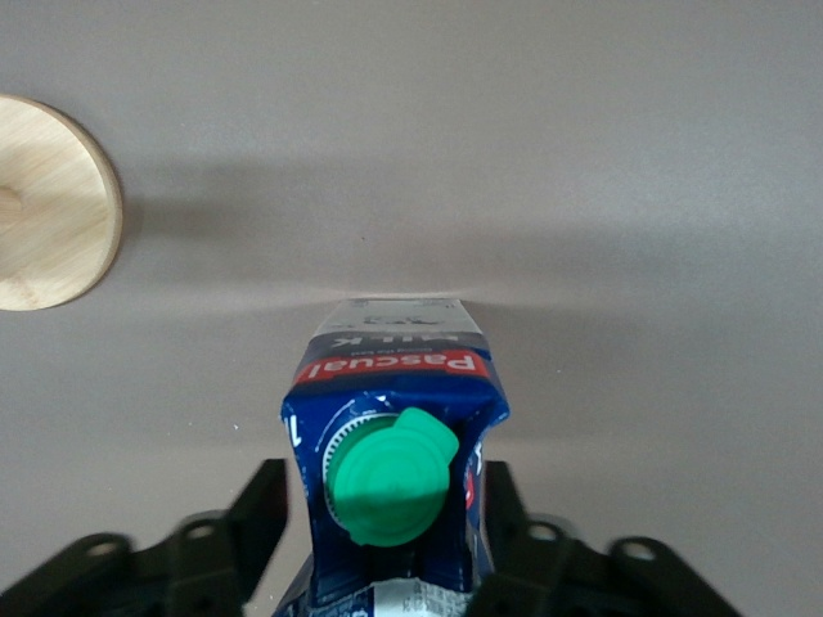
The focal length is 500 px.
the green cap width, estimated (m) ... 0.030
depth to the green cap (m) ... 0.123
